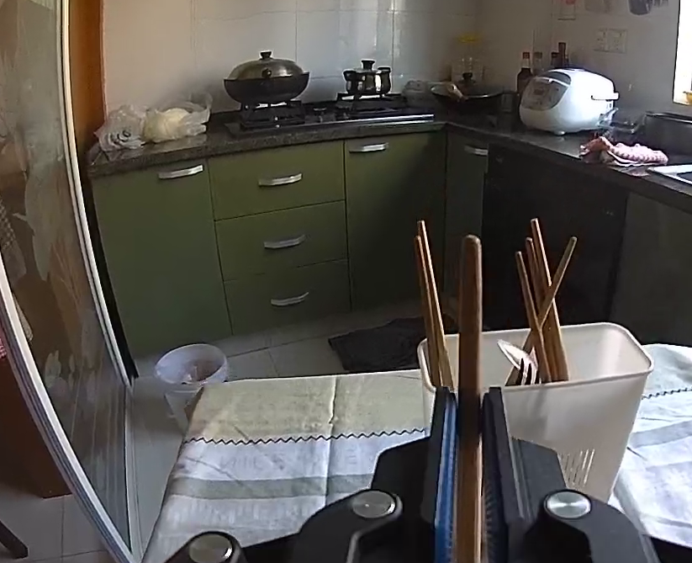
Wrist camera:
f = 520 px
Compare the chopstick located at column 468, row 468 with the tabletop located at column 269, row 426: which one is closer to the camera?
The chopstick is the nearer one.

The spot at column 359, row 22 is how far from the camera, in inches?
About 83.4 in.

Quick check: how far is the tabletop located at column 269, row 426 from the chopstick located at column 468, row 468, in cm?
Roughly 41.4 cm.

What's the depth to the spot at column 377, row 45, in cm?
It's 218.3 cm away.

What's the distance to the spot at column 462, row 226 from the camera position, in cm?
The camera is 187.7 cm from the spot at column 462, row 226.

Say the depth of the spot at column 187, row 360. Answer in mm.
The spot at column 187, row 360 sits about 1644 mm away.

